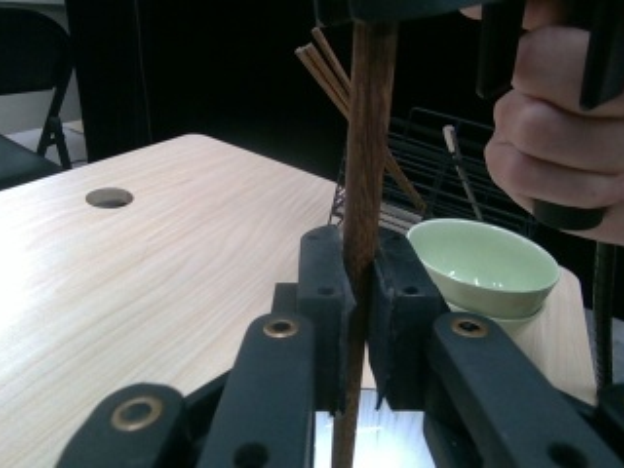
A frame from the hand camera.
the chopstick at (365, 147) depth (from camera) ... 81 millimeters.
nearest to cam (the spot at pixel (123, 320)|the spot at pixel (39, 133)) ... The spot at pixel (123, 320).
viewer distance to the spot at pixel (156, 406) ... 55 millimeters.
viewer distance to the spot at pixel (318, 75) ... 392 millimeters.
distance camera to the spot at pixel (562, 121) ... 135 millimeters.
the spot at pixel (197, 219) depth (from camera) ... 471 millimeters.
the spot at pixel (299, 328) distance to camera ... 68 millimeters.
